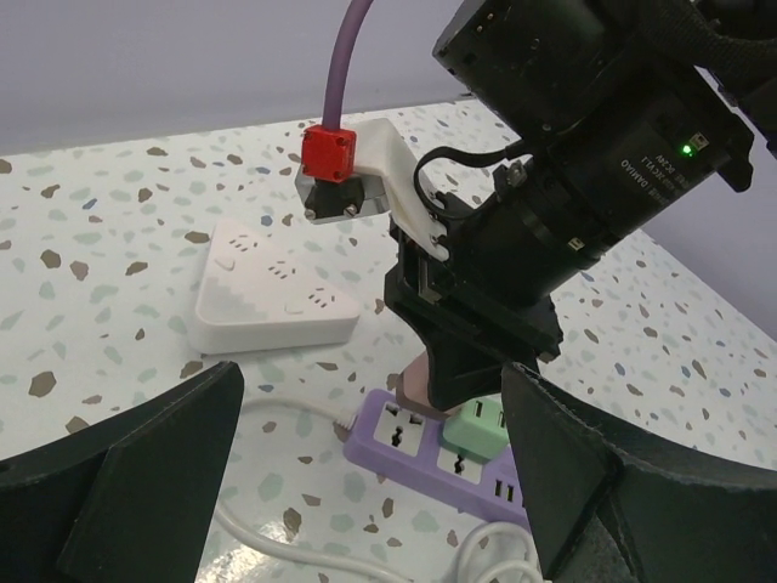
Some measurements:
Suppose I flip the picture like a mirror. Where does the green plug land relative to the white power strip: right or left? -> Left
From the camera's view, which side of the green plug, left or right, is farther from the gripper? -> Right
